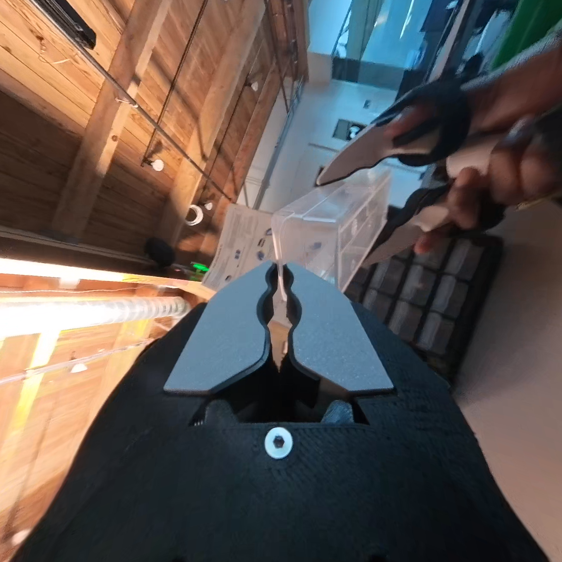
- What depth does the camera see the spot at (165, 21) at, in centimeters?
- Around 246.9 centimeters.
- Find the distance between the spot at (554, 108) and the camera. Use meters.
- Around 0.132 meters.
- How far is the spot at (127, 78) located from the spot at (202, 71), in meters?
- Around 1.435 meters.
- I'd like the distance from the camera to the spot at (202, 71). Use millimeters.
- Around 3130 millimeters.
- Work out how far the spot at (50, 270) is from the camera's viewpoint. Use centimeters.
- Around 135.5 centimeters.
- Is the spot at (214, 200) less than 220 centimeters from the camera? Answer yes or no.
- No.
